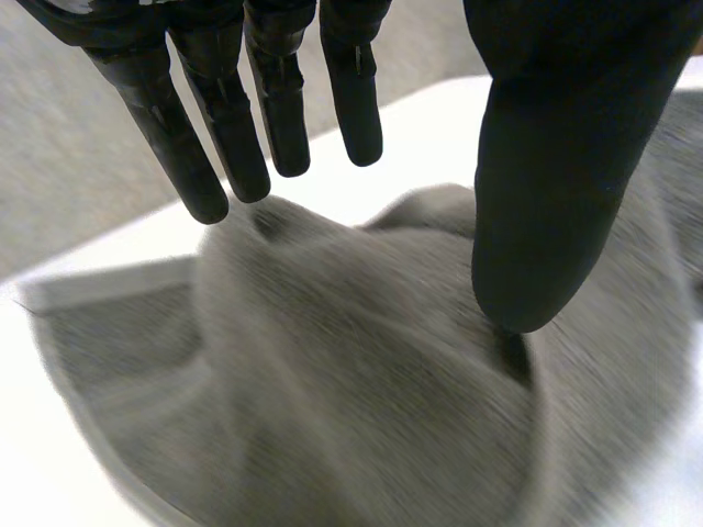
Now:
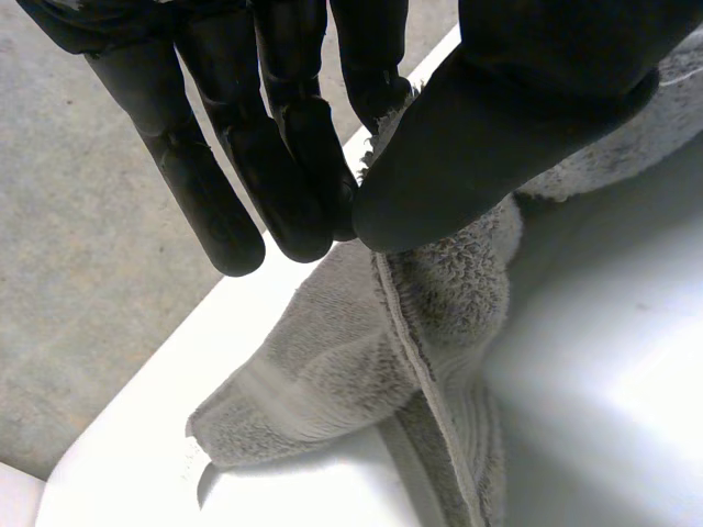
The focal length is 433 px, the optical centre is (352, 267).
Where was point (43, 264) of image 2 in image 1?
out of view
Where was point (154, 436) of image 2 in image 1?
out of view
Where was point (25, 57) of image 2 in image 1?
out of view
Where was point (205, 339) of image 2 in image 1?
[6, 313]
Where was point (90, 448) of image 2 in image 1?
out of view
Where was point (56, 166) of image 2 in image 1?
out of view
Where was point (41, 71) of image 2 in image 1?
out of view
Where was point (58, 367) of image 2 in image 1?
out of view
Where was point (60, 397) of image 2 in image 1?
out of view
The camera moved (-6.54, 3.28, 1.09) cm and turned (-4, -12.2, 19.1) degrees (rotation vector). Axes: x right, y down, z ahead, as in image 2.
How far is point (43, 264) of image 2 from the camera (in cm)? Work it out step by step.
Same point in image 1: out of view, so can't triangulate
Depth ≈ 58.9 cm
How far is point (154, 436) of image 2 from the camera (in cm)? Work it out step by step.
Same point in image 1: out of view, so can't triangulate
Depth ≈ 49.7 cm
